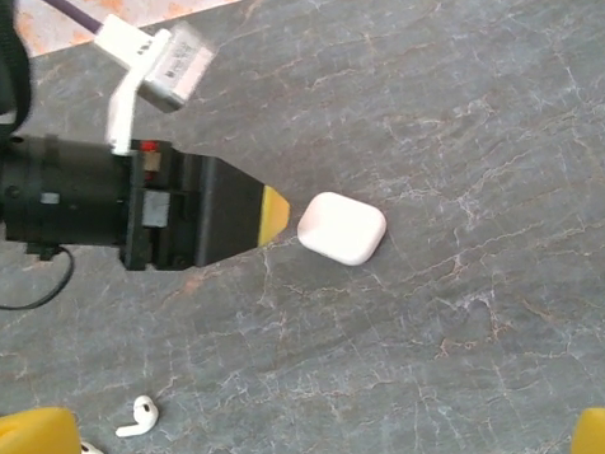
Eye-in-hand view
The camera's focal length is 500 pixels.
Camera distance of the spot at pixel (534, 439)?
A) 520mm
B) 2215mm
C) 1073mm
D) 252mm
D)
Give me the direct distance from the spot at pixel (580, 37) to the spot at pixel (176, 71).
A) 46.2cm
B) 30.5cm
B)
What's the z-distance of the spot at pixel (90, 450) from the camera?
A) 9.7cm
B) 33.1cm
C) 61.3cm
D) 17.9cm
B)
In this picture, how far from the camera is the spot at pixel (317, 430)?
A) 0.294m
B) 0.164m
A)
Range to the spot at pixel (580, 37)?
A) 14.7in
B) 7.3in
A)
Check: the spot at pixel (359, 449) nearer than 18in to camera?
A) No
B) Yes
B)
